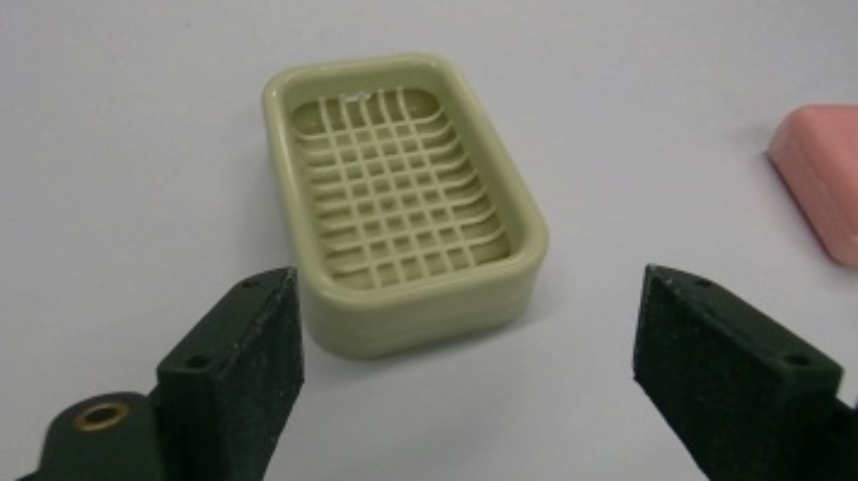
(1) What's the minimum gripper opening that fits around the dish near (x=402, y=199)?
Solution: 8.4 centimetres
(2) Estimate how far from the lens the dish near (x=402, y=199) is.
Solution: 20.6 centimetres
